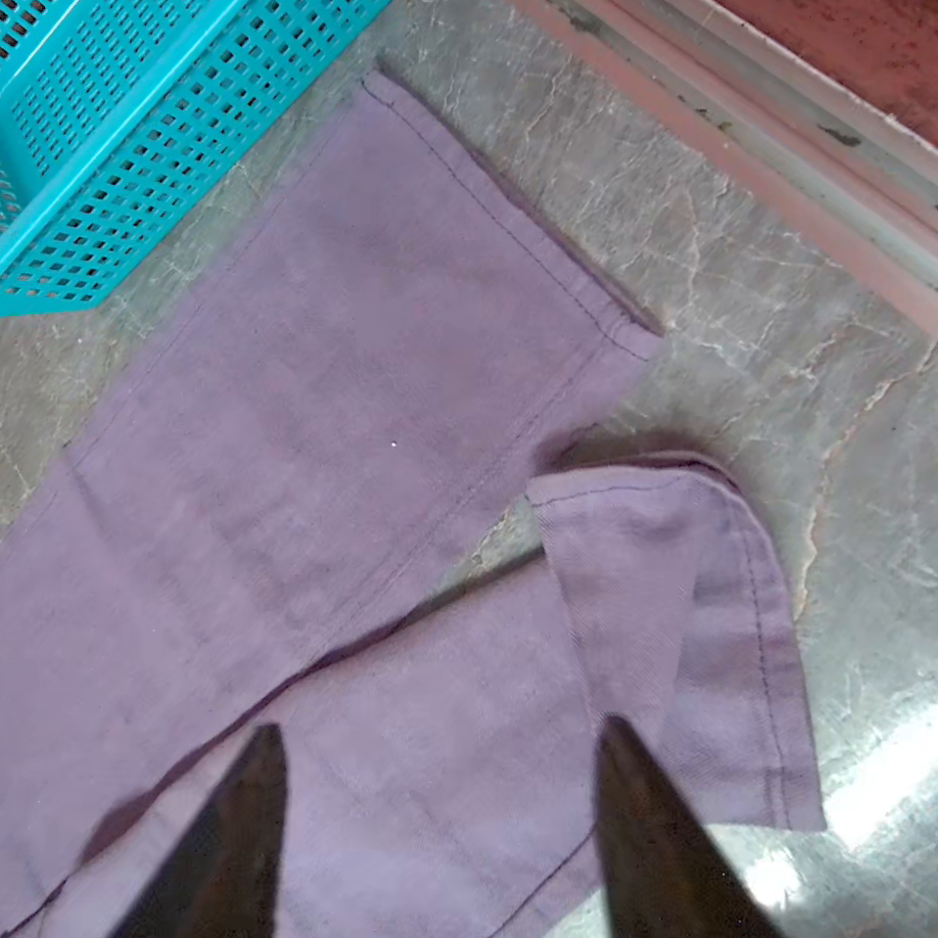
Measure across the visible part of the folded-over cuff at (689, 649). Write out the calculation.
Real size ~ 9.0 cm
Edge pixels: (583, 678), (792, 622)
Apparent size = sqrt((792 - 583)**2 + (678 - 622)**2) = 216 px
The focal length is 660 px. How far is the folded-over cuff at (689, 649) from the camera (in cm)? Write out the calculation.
Depth = focal length * real size / apparent size = 660 * 9.0 / 216 = 27.5 cm
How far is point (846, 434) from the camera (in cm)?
27.3
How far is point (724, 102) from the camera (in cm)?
32.6
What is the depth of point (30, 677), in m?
0.42
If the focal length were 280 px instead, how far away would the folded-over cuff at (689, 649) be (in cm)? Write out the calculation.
Depth = focal length * real size / apparent size = 280 * 9.0 / 216 = 11.7 cm
